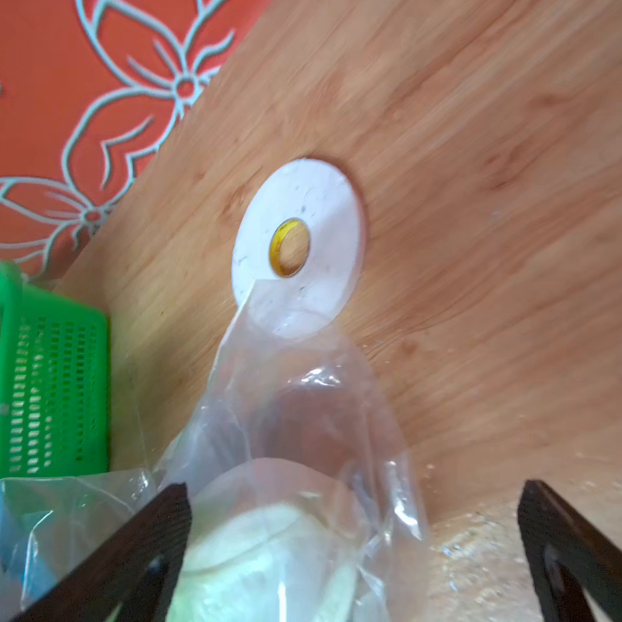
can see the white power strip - NO.
